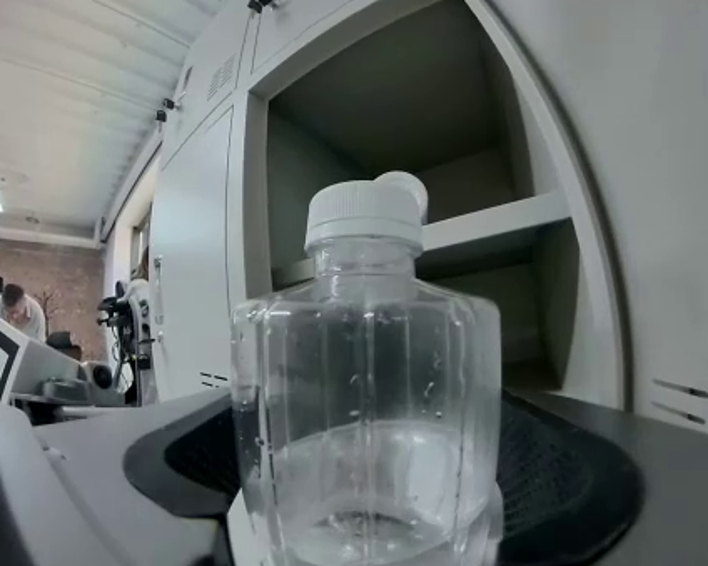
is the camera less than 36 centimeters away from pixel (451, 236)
yes
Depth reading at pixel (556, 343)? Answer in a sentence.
The range from the camera to pixel (556, 343) is 27.4 centimeters.
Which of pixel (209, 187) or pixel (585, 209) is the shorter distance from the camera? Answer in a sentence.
From the camera's viewpoint, the closer of pixel (209, 187) and pixel (585, 209) is pixel (585, 209).
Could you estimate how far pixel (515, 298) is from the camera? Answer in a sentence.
The distance from the camera to pixel (515, 298) is 42.7 centimeters.
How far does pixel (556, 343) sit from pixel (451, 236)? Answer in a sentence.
From pixel (451, 236) to pixel (556, 343) it is 24.7 centimeters.
